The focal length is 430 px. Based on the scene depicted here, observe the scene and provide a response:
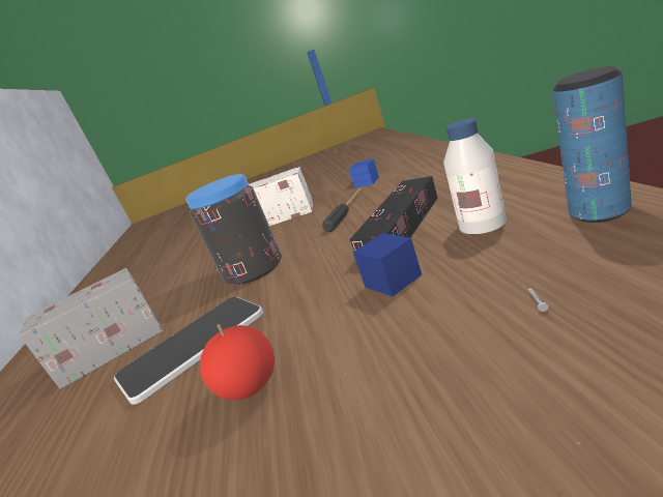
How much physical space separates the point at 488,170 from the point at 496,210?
47 mm

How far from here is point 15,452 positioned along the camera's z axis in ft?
1.285

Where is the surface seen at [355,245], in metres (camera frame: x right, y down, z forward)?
(0.028, -0.003, 0.490)

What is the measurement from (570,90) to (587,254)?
141mm

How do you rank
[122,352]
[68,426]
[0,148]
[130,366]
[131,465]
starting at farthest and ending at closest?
1. [0,148]
2. [122,352]
3. [130,366]
4. [68,426]
5. [131,465]

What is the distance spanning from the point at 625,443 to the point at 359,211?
49.1cm

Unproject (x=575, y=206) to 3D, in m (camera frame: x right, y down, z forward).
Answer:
(0.237, -0.041, 0.414)

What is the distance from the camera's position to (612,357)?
26.4 cm

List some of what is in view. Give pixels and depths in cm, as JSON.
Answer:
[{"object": "can", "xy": [594, 144], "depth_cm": 37.5}, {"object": "jar", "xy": [234, 229], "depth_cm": 53.1}, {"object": "box", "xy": [284, 196], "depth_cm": 74.2}, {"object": "phone", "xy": [181, 350], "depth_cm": 44.2}]

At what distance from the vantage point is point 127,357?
0.488 metres

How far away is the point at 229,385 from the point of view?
323 mm

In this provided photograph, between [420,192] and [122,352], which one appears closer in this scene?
[122,352]

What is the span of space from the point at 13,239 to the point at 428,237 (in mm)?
679

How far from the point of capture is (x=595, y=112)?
0.363 m

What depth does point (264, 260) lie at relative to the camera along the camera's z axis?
1.832 ft

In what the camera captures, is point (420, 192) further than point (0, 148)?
No

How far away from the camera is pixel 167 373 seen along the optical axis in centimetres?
41.1

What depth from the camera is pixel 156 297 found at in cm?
63.1
